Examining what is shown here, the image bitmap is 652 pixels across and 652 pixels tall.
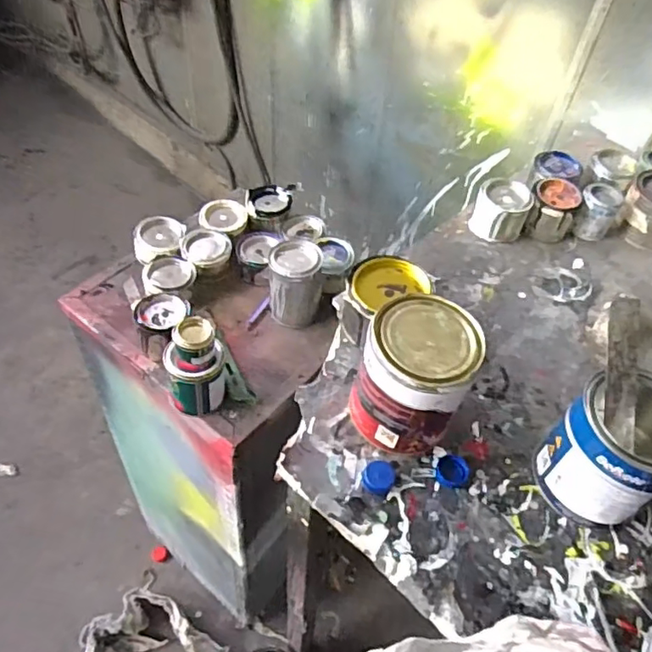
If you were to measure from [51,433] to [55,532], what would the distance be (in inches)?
11.04

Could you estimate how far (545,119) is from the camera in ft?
3.682

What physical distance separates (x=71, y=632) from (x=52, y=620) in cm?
6.1

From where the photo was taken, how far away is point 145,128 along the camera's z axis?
7.701 feet

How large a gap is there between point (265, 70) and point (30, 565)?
4.696 feet

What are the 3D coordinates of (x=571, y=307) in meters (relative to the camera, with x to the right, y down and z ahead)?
(0.320, -0.025, 0.770)

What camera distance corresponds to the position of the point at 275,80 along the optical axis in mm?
1603

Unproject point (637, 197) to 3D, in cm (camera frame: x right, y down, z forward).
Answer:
(43.6, -17.9, 82.4)

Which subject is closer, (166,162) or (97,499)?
(97,499)

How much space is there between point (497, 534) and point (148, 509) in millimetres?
973

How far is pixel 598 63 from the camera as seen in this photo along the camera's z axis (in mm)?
1008

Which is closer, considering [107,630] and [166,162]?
[107,630]

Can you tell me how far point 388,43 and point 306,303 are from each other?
749 millimetres

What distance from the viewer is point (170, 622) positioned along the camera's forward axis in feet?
4.312

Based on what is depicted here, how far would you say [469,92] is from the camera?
120.2 cm

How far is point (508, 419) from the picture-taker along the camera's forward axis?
25.90 inches

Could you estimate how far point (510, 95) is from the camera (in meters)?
1.144

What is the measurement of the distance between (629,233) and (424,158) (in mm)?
652

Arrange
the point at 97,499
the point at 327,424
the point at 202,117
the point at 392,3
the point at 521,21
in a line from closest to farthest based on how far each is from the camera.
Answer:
the point at 327,424 < the point at 521,21 < the point at 392,3 < the point at 97,499 < the point at 202,117

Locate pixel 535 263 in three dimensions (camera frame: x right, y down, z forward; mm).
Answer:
(291, -87, 817)

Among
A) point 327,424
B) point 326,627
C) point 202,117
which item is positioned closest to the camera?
point 327,424

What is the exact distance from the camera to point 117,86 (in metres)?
2.265
